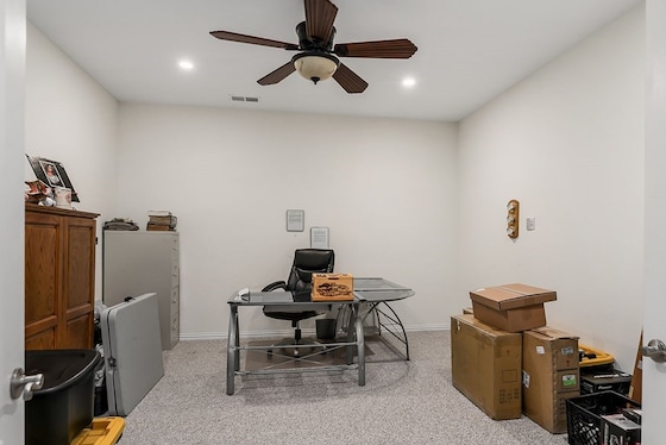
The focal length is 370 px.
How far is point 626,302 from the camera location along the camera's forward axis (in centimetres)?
252

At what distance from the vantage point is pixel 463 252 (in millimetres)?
4958

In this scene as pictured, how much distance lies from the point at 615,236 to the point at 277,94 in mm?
3525

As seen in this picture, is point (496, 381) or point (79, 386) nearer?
point (79, 386)

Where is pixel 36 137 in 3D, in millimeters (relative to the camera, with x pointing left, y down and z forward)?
(2344, -671, 3067)

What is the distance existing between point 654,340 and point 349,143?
4.23 meters

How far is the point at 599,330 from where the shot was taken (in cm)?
274

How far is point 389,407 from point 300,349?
62.5 inches

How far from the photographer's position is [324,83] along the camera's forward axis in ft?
12.8

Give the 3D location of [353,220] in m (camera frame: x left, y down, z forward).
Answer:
(-0.29, -0.02, 4.92)

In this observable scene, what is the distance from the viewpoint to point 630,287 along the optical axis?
248cm

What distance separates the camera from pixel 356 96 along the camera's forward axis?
4.28 m

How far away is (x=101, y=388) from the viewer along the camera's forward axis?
2679mm

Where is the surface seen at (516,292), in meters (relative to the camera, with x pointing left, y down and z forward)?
(-1.39, 0.52, 2.70)

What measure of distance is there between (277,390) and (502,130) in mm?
3545

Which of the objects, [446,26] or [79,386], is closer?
[79,386]

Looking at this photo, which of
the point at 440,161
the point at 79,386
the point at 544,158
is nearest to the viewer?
the point at 79,386

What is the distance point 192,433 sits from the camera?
7.84ft

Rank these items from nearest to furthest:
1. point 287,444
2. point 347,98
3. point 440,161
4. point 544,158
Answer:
point 287,444 → point 544,158 → point 347,98 → point 440,161

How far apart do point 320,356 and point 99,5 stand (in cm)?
354

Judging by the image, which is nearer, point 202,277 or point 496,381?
point 496,381

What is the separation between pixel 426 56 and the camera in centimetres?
331

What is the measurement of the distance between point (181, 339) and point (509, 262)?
13.0 ft
